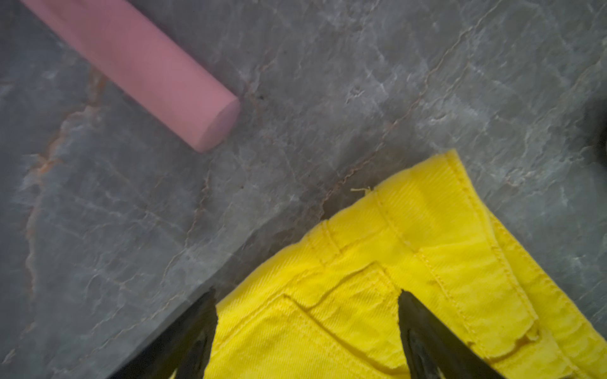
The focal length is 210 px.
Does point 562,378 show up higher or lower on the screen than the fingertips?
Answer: Lower
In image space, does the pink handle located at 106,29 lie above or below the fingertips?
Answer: Above
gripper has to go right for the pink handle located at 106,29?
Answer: No
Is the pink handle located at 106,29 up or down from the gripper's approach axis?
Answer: Up
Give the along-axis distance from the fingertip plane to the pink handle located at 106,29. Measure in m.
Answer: 0.02 metres
